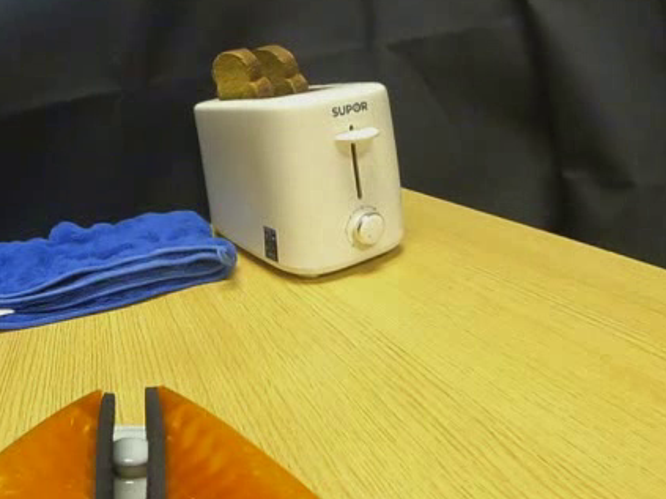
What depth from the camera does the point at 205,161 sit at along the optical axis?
552 millimetres

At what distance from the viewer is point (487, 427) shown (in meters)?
0.226

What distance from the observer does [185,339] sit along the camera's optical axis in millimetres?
336

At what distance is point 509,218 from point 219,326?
0.530 meters

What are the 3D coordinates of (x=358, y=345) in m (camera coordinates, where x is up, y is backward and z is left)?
(-0.068, -0.316, -0.019)

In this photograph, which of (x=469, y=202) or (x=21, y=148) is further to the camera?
(x=469, y=202)

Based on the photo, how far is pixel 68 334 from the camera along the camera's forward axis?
0.338 metres

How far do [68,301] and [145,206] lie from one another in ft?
0.762

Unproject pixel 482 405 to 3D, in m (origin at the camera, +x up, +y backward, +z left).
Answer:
(-0.089, -0.243, -0.084)

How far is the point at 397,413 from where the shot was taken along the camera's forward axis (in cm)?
24.6

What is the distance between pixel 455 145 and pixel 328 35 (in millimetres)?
255

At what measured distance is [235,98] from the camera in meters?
0.479

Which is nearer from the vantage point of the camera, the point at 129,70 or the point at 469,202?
the point at 129,70

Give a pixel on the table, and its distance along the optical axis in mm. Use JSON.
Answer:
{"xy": [498, 384], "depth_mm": 257}

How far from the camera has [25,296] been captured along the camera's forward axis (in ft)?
1.190

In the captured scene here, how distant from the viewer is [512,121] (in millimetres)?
693

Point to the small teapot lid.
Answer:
(131,457)

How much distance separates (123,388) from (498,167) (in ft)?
2.034

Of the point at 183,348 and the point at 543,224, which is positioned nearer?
the point at 183,348
